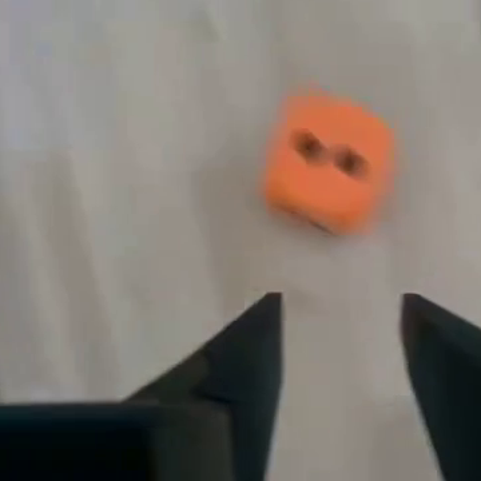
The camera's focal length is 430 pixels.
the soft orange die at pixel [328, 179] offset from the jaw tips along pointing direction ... 20.4 cm
